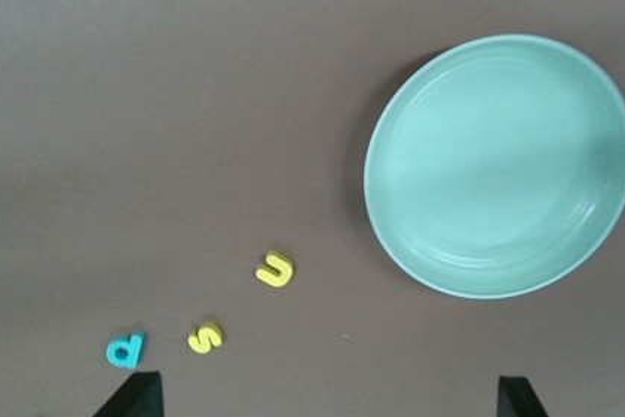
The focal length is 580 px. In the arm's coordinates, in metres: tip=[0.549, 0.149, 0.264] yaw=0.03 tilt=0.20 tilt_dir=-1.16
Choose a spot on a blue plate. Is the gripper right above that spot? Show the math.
Blue plate: at (504, 155)
Where the gripper would land: (326, 154)
Error right in the picture: about 0.132 m
Error up in the picture: about -0.004 m
Picture right, in the arm's axes = (cos(yaw), sin(yaw)) = (cos(0.03), sin(0.03)) = (1.000, 0.030)
Picture up, in the arm's axes = (-sin(yaw), cos(yaw)) = (-0.030, 1.000)
Move = error right * picture right + error up * picture up = 0.132 * (1.000, 0.030) + (-0.004) * (-0.030, 1.000) = (0.132, 0.000) m
Target = tip + move = (0.549, 0.149) + (0.132, 0.000) = (0.681, 0.149) m
Length of the move = sqrt(0.132^2 + 0.000^2) = 0.132 m
Lined up (within 0.02 m)? 0.132 >= 0.02, so no
